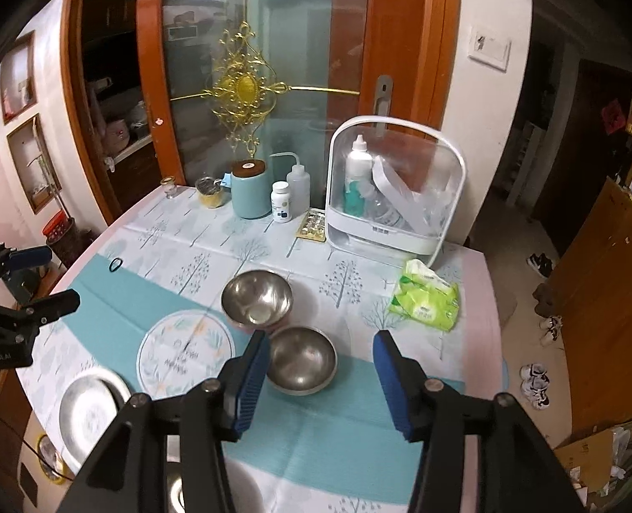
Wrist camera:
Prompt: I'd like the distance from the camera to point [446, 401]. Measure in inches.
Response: roughly 2.6 inches

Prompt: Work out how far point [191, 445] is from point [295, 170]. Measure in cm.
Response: roughly 62.3 centimetres

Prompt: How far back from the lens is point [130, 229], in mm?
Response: roughly 634 millimetres

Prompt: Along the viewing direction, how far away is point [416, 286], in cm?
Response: roughly 42.9 centimetres

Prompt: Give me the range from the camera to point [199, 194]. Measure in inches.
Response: roughly 27.1 inches

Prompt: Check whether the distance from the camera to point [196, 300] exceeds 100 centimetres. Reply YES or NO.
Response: NO

